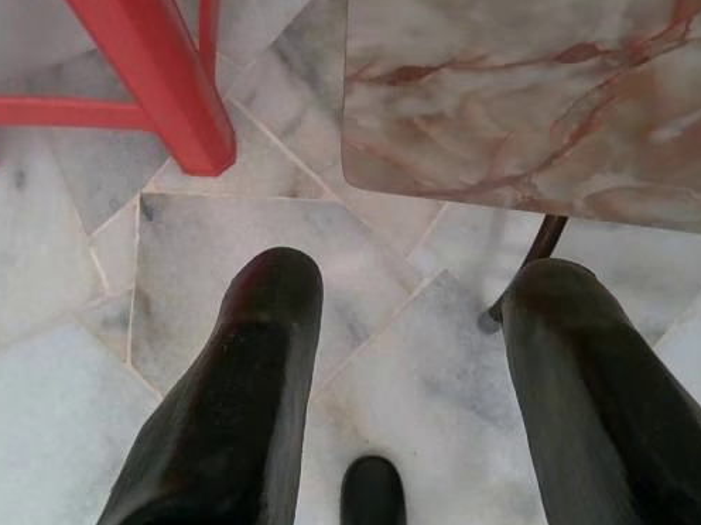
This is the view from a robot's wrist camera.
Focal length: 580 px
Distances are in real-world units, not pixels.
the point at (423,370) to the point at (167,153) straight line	42cm
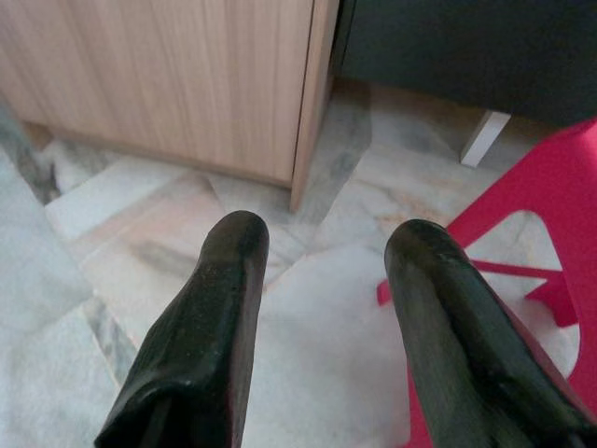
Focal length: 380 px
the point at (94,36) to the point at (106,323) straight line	44cm
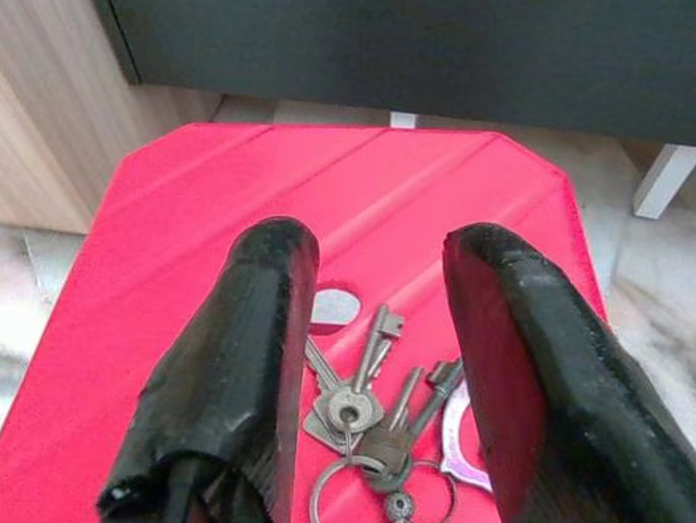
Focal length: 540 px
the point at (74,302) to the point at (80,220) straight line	51cm
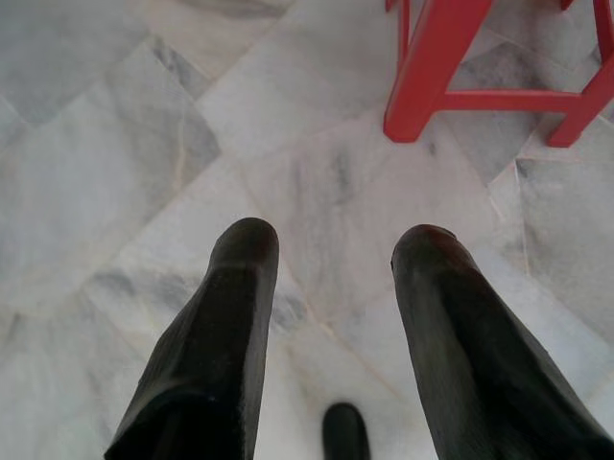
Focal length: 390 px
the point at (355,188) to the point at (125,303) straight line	46cm
